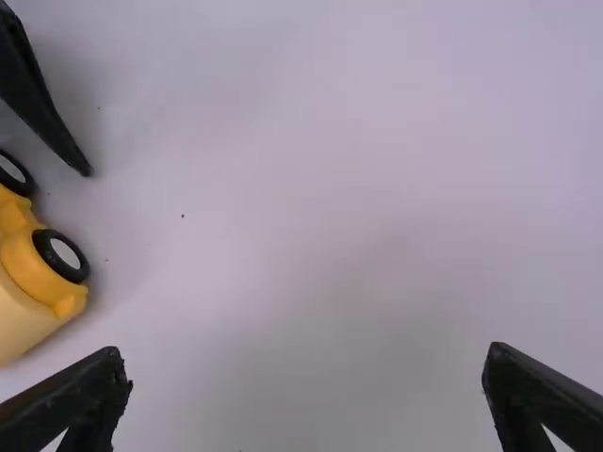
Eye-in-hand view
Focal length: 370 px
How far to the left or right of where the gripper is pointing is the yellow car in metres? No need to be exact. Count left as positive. 0.10
